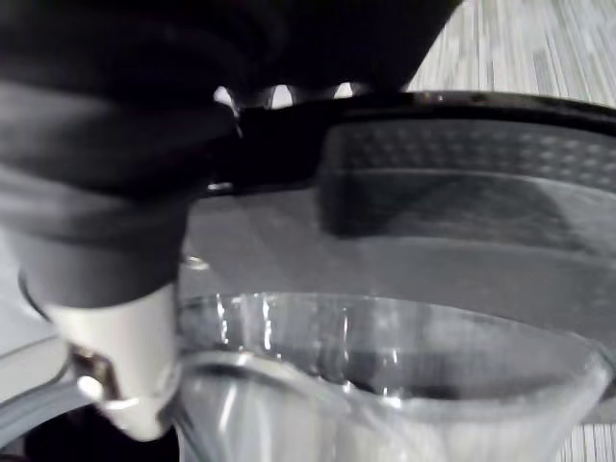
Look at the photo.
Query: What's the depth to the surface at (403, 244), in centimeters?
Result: Somewhere near 10.7cm.
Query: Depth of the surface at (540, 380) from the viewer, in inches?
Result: The camera is 6.4in from the surface at (540, 380).
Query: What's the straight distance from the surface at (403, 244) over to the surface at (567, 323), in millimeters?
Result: approx 77mm
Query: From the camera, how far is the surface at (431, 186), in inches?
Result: Depth: 3.7in.
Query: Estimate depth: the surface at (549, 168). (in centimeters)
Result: Close to 8.5cm.
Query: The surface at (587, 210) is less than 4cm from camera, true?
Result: No
